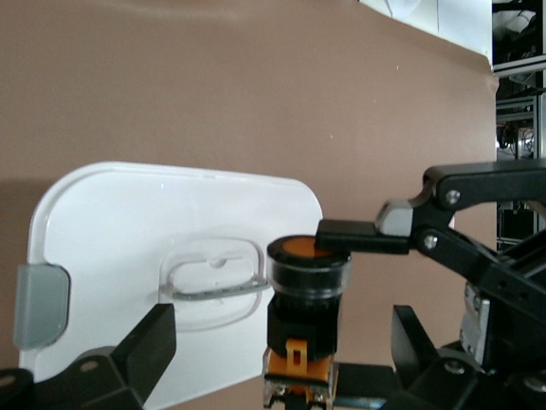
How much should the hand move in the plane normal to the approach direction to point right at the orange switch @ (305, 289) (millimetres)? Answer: right 10; up 13
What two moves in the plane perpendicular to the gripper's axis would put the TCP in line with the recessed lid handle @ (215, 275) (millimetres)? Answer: left 87; down 53
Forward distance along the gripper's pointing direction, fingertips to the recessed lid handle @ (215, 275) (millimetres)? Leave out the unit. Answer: 225
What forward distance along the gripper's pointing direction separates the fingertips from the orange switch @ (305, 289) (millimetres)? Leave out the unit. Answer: 8
